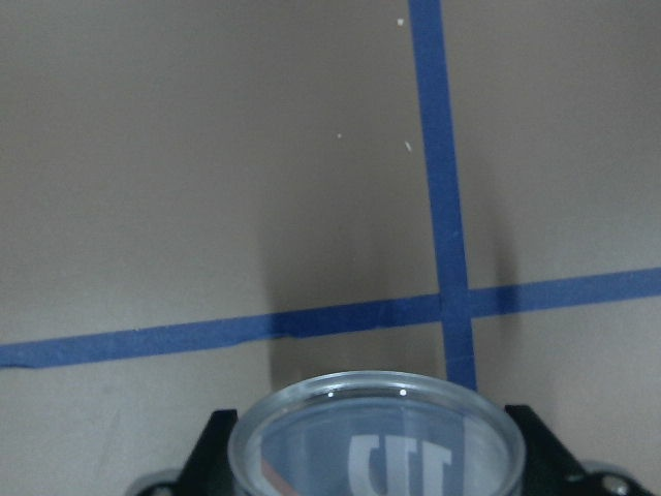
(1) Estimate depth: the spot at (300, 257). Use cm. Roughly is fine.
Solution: Depth: 16 centimeters.
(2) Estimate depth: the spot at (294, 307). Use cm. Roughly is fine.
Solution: Depth: 16 centimeters.
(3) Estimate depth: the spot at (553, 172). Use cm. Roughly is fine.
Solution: Depth: 16 centimeters.
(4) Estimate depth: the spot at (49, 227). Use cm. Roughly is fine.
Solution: Depth: 16 centimeters.
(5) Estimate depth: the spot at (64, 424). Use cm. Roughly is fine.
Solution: Depth: 17 centimeters.
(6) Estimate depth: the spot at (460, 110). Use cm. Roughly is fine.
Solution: Depth: 16 centimeters.
